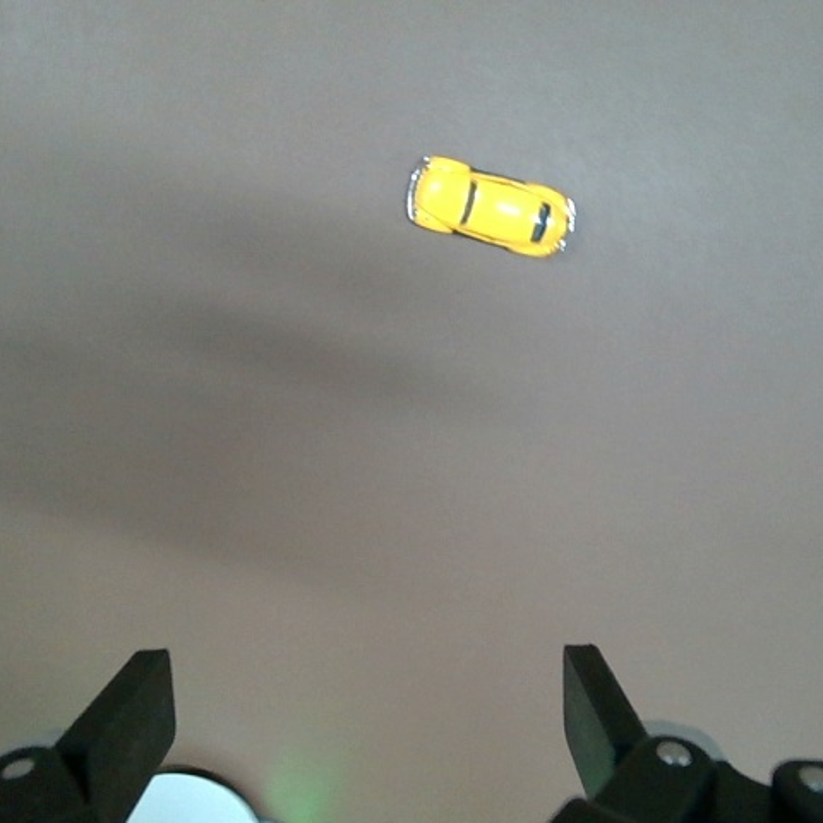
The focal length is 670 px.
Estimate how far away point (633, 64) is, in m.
0.43
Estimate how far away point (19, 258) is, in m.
0.49
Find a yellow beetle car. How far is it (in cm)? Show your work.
Pixel: (453, 198)
Opposite edges: (481, 240), (499, 175)
Apparent size = sqrt((499 - 481)^2 + (240 - 175)^2) = 67 px
True size: about 4.1 cm
Distance from the camera = focal length * true size / apparent size = 670 * 4.1 / 67 = 41.0 cm
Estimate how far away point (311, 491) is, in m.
0.54
